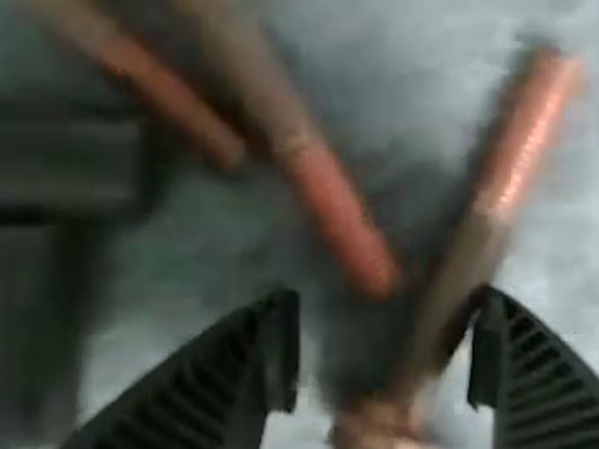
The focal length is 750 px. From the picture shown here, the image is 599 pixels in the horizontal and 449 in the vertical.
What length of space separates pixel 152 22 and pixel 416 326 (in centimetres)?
6.5

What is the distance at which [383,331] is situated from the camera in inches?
4.95

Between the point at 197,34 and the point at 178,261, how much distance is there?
0.121ft

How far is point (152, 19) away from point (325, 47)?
28mm

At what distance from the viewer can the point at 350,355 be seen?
12.6cm

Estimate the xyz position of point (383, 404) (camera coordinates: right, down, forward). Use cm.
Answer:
(1.3, 2.8, 12.0)

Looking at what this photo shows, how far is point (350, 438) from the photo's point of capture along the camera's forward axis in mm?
120

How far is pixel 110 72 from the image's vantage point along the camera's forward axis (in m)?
0.12

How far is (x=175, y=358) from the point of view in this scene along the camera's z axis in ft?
0.35

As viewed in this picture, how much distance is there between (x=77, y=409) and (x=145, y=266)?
0.079 ft

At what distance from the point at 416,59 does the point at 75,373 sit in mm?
73

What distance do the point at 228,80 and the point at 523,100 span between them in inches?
1.87

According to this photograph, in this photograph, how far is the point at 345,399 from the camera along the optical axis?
4.99 inches

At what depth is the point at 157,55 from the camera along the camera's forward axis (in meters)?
0.12

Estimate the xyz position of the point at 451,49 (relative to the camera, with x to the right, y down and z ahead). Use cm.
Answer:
(2.5, -2.9, 12.3)

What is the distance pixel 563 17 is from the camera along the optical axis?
0.400 ft

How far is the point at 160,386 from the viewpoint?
0.329 feet

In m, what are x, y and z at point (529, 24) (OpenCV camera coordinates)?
(0.039, -0.034, 0.122)
